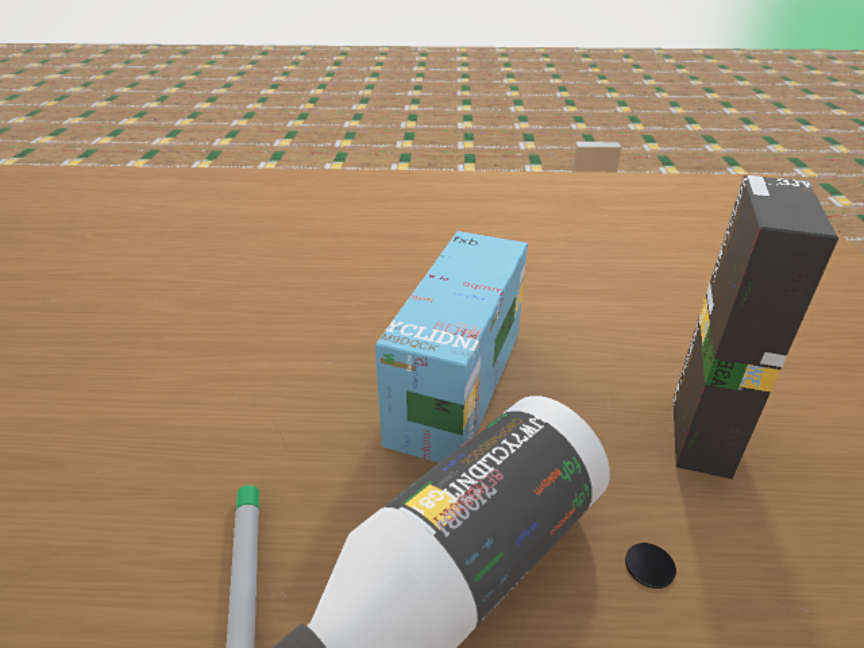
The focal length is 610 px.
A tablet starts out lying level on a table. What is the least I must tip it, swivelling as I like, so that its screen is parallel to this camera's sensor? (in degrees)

54°

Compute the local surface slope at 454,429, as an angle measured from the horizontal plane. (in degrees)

90°

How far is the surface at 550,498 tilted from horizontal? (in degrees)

51°

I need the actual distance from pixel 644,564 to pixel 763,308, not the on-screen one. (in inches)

5 inches

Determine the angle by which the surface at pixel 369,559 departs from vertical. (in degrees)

59°

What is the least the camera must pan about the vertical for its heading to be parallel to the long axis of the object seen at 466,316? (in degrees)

20°

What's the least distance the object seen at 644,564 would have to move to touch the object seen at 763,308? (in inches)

2 inches

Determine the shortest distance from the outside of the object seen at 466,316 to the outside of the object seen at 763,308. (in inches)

4 inches

